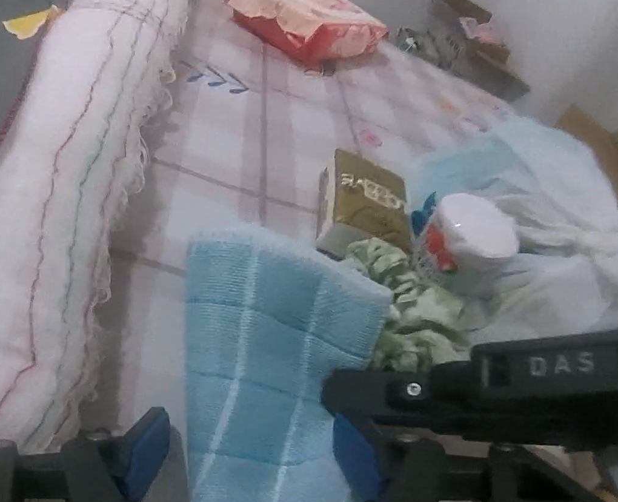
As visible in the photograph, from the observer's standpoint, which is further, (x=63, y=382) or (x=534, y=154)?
(x=534, y=154)

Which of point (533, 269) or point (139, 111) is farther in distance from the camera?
point (533, 269)

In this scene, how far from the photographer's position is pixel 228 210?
0.817ft

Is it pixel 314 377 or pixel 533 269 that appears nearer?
pixel 314 377

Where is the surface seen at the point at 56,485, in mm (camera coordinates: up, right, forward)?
(-47, -51, 73)

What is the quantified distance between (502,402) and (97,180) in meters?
0.166

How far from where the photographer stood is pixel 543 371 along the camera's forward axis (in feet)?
0.380

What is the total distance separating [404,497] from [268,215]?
0.671ft

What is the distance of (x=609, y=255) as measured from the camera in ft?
0.806

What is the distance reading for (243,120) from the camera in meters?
0.316

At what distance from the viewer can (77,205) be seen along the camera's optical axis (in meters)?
0.152

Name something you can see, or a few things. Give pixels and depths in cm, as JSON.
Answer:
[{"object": "checked sheet", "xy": [249, 141], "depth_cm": 30.1}, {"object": "folded light-blue towel", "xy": [267, 353], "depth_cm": 15.7}, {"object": "red packet", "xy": [309, 20], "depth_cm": 40.3}, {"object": "scrunchie", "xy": [412, 298], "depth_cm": 21.3}, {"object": "rolled white fringed blanket", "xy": [79, 201], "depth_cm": 15.3}, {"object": "gold box", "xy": [364, 201], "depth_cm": 26.1}]

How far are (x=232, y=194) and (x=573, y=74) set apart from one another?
1738mm

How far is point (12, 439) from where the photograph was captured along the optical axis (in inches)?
3.66

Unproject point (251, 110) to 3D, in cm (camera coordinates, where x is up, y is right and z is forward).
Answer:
(10.7, -4.1, 32.9)

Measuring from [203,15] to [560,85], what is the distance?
1.592m

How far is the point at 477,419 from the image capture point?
13.8 cm

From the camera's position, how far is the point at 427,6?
71.41 inches
